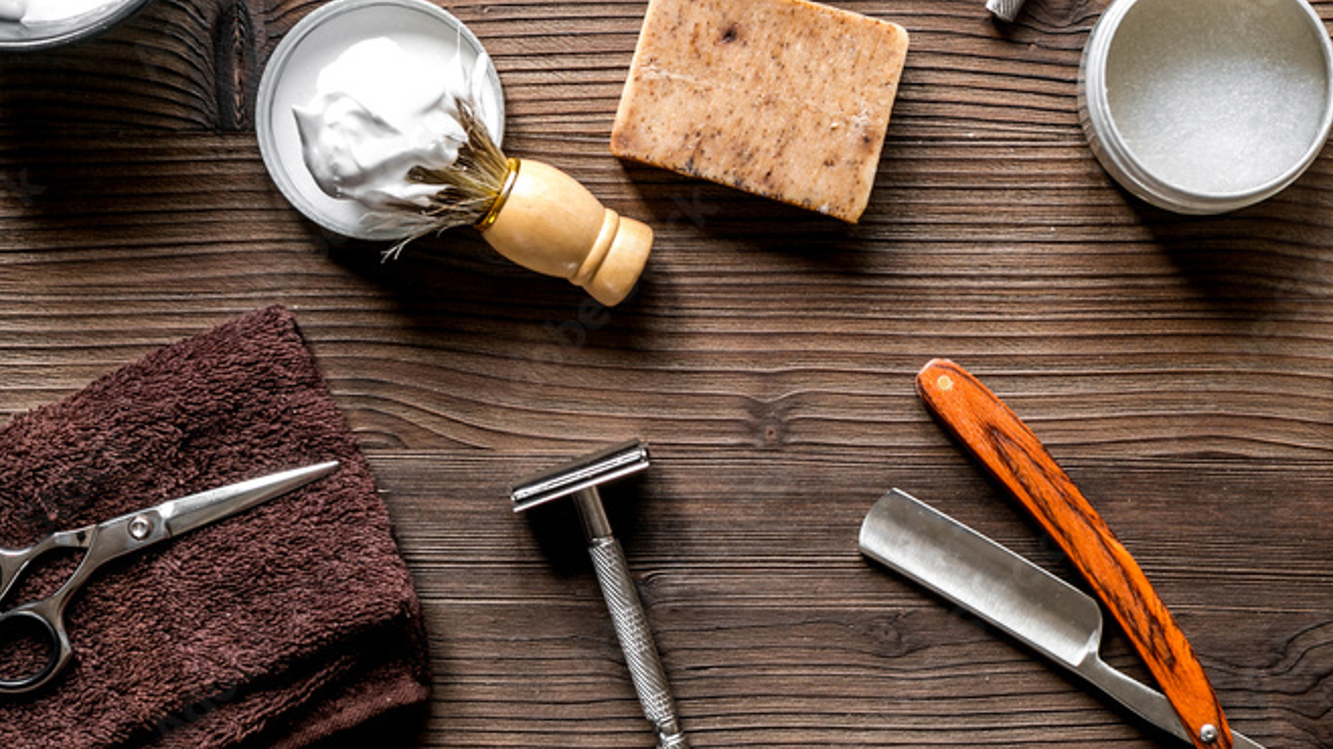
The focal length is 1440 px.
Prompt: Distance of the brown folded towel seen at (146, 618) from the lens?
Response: Approx. 42.7cm

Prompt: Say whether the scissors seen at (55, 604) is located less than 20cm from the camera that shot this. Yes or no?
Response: No

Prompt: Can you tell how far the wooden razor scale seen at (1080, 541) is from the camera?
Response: Approx. 44.3cm

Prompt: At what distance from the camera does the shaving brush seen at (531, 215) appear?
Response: Approx. 41.5cm

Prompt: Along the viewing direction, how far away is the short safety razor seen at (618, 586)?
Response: Approx. 43.1cm

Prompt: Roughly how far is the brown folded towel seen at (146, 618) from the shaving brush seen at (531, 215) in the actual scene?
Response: Approx. 16.7cm

